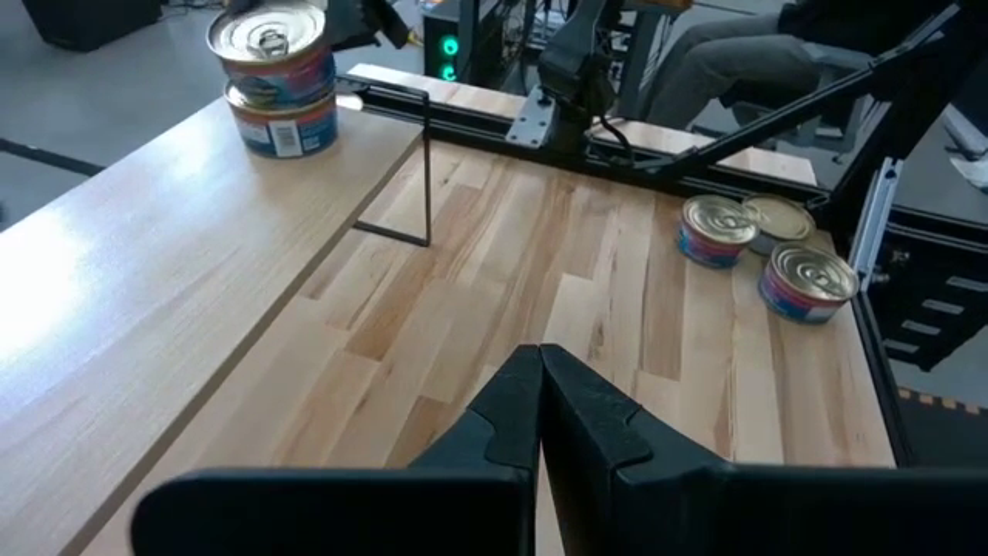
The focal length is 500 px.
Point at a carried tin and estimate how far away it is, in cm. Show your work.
Pixel: (269, 44)
Edges: (222, 66), (328, 44)
Apparent size = √((328 − 222)² + (66 − 44)²) = 108 px
Actual size ≈ 7.5 cm
Distance from the camera = focal length × actual size ÷ apparent size = 500 × 7.5 ÷ 108 = 34.7 cm
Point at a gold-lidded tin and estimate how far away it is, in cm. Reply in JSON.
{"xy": [783, 221], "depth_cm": 59.4}
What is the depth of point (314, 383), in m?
0.434
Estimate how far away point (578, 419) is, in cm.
7.2
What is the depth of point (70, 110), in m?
2.228
